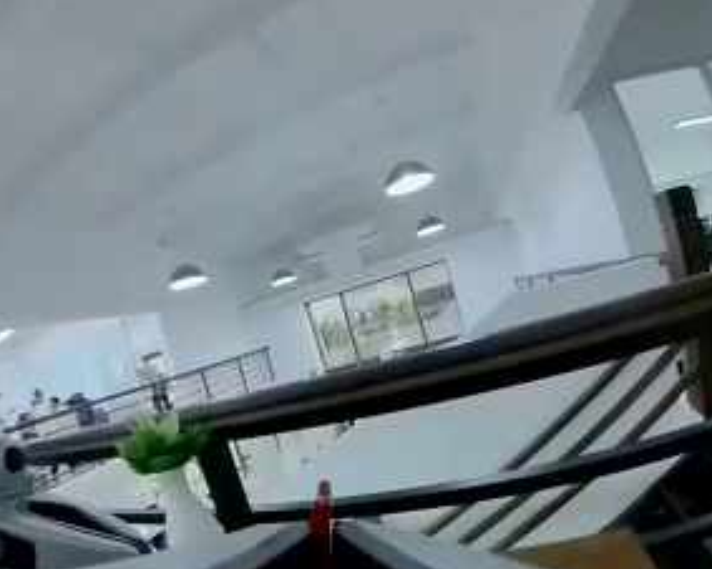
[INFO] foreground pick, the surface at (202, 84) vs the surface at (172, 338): the surface at (202, 84)
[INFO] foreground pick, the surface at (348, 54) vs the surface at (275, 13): the surface at (275, 13)
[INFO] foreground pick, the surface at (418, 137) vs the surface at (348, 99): the surface at (348, 99)
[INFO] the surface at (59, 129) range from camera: 3.15 m
